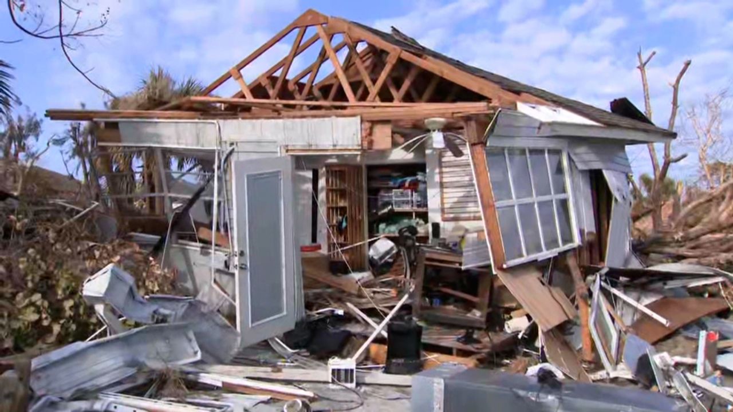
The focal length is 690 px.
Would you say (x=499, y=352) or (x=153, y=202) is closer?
(x=499, y=352)

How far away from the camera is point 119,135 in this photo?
9.88 meters

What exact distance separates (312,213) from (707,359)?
655cm

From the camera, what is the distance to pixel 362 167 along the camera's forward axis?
1180 cm

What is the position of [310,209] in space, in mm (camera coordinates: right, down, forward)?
(-925, 52, 11492)

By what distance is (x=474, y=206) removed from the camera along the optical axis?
1087 centimetres

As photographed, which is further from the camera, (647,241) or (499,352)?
(647,241)

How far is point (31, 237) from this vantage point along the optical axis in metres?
7.90

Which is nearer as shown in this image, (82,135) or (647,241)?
(82,135)

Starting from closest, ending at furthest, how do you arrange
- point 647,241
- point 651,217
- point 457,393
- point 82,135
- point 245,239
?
point 457,393, point 245,239, point 82,135, point 647,241, point 651,217

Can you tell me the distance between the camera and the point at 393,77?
11641 mm

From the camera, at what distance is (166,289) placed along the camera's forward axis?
329 inches

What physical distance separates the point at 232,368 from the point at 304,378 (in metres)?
0.74

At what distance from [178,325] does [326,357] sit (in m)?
1.99

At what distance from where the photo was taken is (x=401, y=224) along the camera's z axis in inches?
466

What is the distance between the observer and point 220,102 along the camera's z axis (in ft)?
34.4

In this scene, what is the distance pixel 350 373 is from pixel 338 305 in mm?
2430

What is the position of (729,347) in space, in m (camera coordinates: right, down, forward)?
(4.27, 1.66, 8.17)

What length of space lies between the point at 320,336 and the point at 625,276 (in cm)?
431

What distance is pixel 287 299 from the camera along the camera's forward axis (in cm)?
860

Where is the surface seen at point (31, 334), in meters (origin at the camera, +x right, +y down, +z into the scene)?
(-3.36, 1.29, 6.95)

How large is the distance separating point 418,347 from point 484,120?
2.67m

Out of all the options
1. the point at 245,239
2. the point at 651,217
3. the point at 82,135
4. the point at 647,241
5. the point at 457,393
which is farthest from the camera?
the point at 651,217
